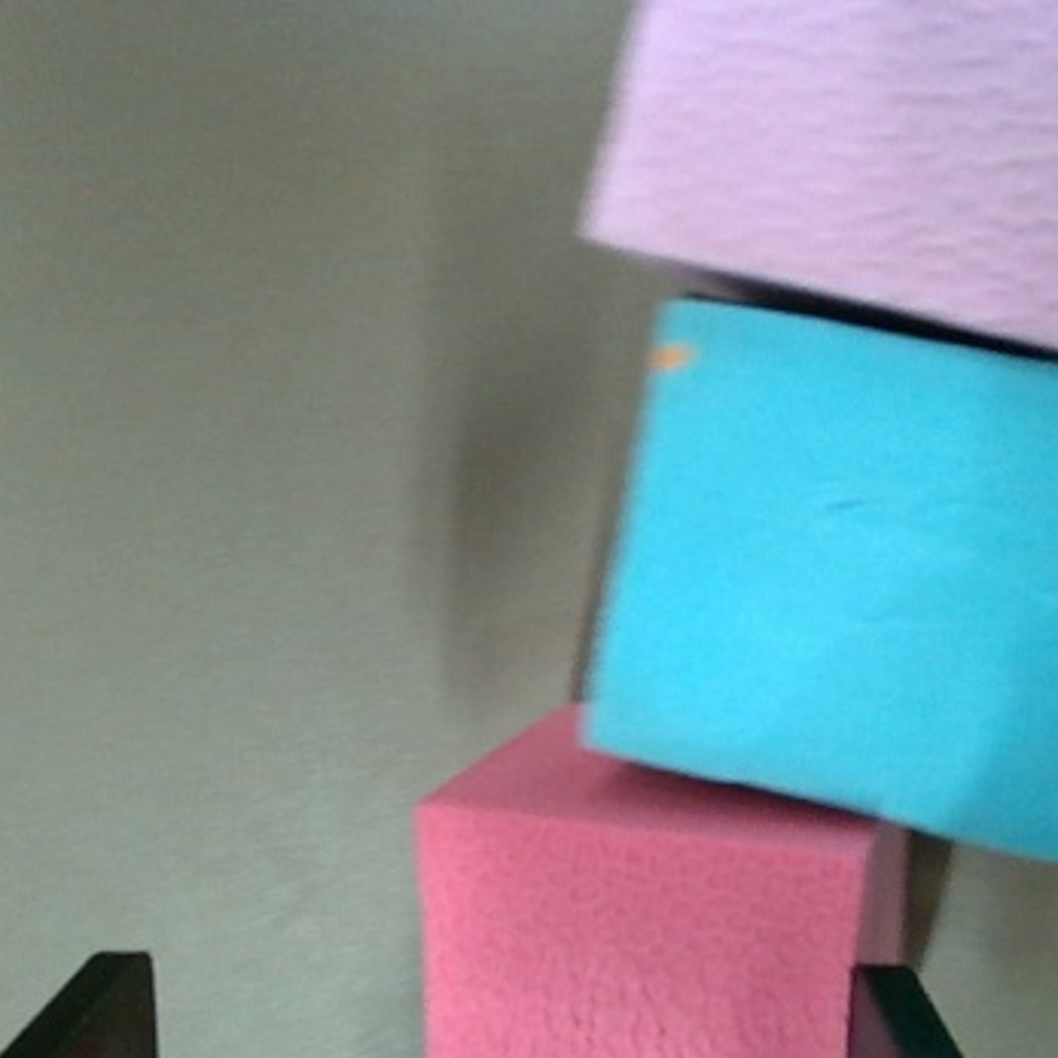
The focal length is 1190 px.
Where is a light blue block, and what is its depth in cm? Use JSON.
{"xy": [891, 541], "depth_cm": 14.1}
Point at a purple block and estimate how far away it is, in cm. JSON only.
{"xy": [913, 68], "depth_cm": 12.9}
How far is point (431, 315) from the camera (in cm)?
20.1
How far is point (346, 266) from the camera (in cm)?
20.1
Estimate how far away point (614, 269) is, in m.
0.197
